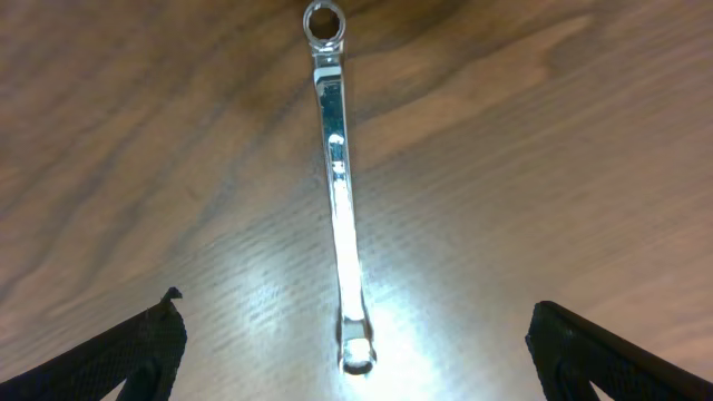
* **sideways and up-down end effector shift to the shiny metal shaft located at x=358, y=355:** 0.1 in right; 3.0 in down
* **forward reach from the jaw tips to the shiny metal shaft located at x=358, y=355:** 2.4 in
